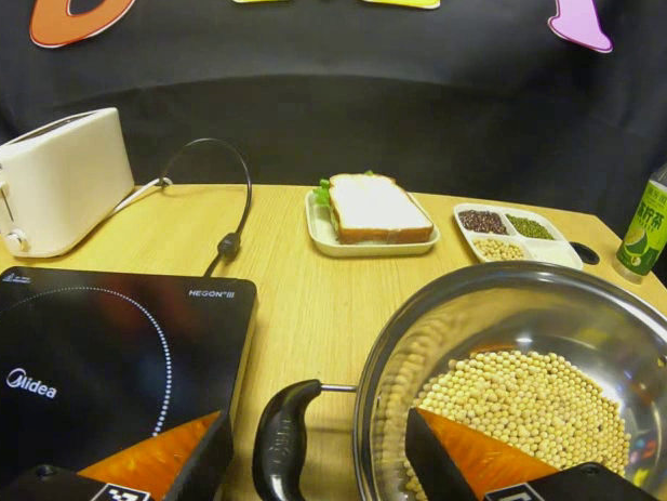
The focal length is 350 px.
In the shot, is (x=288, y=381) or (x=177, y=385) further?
(x=288, y=381)

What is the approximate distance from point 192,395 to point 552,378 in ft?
0.794

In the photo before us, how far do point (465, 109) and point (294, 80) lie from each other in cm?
29.3

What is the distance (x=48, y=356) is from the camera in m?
0.152

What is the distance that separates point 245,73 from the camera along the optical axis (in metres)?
0.479

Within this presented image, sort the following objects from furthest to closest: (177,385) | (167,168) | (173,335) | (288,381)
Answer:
(167,168) → (288,381) → (173,335) → (177,385)

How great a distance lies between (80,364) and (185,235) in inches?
9.84

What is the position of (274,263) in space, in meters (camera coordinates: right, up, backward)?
(-0.060, -0.015, -0.344)

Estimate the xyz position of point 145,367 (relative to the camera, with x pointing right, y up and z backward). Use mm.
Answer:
(-106, -73, -163)

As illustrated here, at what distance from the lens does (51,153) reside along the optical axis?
0.875ft

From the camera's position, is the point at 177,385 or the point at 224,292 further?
the point at 224,292

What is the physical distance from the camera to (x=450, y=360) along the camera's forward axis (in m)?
0.216

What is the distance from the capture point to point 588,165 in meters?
0.536

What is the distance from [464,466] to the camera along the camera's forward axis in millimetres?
86

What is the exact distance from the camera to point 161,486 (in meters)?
0.070

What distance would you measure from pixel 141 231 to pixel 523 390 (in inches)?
17.47

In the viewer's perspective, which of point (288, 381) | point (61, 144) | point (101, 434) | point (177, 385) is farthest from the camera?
point (61, 144)

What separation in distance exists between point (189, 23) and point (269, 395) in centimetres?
61.6

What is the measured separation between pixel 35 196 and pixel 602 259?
695 mm

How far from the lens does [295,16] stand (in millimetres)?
433

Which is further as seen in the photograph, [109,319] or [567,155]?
[567,155]

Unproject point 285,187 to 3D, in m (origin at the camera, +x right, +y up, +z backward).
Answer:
(-0.072, 0.109, -0.514)

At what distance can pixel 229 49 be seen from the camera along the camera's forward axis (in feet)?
1.492
